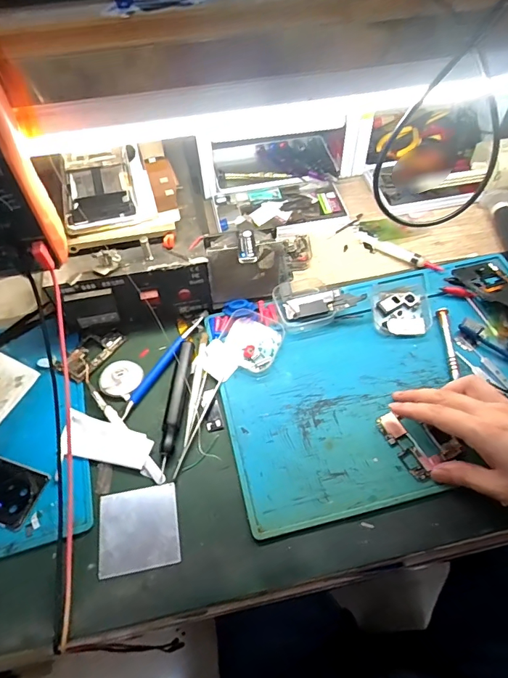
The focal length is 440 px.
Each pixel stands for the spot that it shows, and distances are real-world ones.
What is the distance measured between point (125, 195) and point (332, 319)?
25.8cm

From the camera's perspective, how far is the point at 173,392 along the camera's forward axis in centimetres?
45.0

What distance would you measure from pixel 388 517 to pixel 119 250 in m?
0.36

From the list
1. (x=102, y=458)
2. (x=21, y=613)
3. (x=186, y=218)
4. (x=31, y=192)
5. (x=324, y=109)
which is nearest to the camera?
(x=31, y=192)

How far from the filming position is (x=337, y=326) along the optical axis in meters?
0.49

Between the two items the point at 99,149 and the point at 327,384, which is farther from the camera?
the point at 99,149

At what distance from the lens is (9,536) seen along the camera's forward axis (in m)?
0.38

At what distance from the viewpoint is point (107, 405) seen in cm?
44.4

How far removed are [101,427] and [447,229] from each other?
1.613ft

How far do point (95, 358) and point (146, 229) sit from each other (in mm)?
152

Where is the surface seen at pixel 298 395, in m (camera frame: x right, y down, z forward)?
(0.046, 0.058, 0.451)

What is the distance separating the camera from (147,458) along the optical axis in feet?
1.37

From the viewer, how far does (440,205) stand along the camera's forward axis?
0.54m

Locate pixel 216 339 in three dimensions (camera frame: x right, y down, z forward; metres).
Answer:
(-0.041, 0.000, 0.483)

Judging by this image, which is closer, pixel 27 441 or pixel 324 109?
pixel 27 441

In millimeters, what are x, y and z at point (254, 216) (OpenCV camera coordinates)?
(1, -169, 609)

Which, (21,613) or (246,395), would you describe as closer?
(21,613)

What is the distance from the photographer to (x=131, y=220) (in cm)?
44.5

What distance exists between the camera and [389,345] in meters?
0.48

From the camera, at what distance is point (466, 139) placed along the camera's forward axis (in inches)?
28.13

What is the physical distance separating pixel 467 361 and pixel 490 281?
0.398 ft

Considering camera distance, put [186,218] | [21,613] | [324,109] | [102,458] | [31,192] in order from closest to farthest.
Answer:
[31,192], [21,613], [102,458], [186,218], [324,109]
